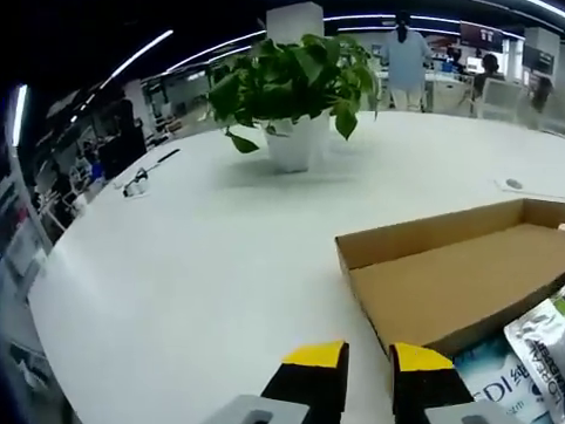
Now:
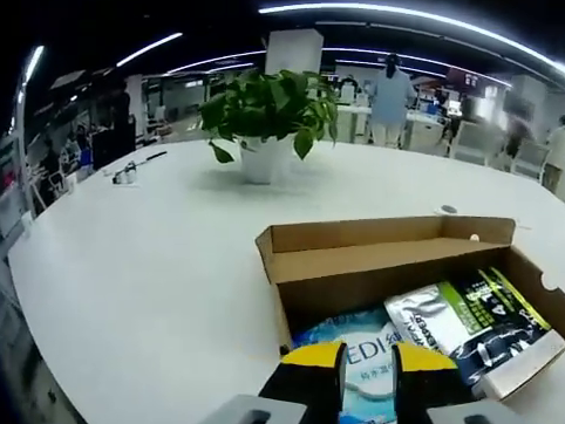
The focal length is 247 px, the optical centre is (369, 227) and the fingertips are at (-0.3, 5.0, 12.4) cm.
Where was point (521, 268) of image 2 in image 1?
out of view
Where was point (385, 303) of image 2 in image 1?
[505, 332]
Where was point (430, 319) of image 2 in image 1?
[551, 343]
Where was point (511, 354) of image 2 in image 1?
out of view
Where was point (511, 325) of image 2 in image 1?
out of view
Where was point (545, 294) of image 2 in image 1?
out of view
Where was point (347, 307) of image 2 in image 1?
[465, 342]
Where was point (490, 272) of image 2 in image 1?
out of view
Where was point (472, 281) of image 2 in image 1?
out of view
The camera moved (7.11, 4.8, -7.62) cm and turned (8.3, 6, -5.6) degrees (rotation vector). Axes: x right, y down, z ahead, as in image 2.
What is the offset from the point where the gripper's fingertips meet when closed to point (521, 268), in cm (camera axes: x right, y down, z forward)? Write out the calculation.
Same point in image 1: out of view, so can't triangulate
Depth ≈ 27.2 cm
Right of the camera ≈ 19.5 cm
Down from the camera ≈ 5.4 cm
Offset = (right, down, depth) − fingertips = (19.5, 5.4, 27.2) − (-0.3, 5.0, 12.4) = (19.8, 0.4, 14.8) cm
If I closed now, would that point be between the fingertips? no
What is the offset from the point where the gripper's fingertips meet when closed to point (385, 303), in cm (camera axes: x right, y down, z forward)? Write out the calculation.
Same point in image 1: (505, 332)
Lens distortion: too large to triangulate
Depth ≈ 24.4 cm
Right of the camera ≈ 1.6 cm
Down from the camera ≈ 7.9 cm
Offset = (right, down, depth) − fingertips = (1.6, 7.9, 24.4) − (-0.3, 5.0, 12.4) = (1.9, 2.9, 12.0) cm
If I closed now, would that point be between the fingertips? no
